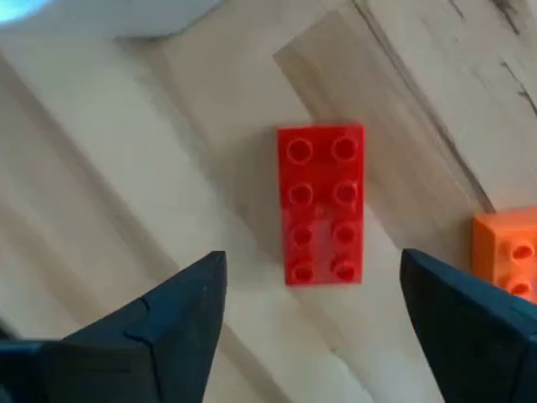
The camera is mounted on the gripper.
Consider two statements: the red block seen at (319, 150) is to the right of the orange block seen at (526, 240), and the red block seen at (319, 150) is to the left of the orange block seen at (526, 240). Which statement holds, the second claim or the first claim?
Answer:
the second claim
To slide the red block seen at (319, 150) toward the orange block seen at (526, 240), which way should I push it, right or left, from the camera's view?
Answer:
right
